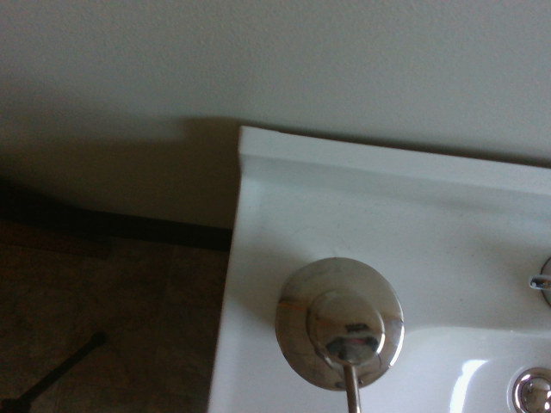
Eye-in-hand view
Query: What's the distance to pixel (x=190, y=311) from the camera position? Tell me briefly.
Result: Close to 1248 mm.
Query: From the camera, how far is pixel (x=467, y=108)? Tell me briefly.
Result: 317 mm from the camera.
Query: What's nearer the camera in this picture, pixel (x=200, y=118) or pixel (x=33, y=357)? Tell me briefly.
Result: The closer one is pixel (x=200, y=118).
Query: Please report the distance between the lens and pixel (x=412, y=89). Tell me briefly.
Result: 299 mm from the camera.
